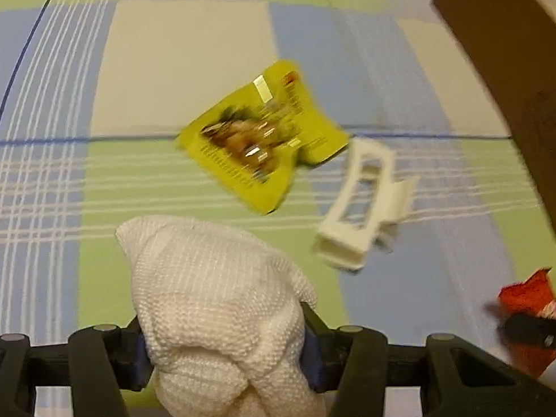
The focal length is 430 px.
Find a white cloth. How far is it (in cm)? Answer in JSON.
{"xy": [216, 297], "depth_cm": 11.8}
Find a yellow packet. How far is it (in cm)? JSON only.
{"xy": [247, 141], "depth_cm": 26.9}
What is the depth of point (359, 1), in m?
0.410
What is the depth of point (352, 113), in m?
0.315
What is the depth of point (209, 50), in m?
0.329
